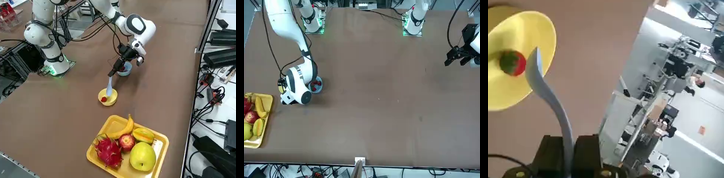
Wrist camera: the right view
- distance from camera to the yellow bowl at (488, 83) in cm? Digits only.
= 27.0
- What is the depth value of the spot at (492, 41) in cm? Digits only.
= 25.2
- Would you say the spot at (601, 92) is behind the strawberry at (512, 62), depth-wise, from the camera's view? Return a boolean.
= True
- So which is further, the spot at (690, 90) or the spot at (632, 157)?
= spot at (690, 90)
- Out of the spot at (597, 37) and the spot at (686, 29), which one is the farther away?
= spot at (686, 29)
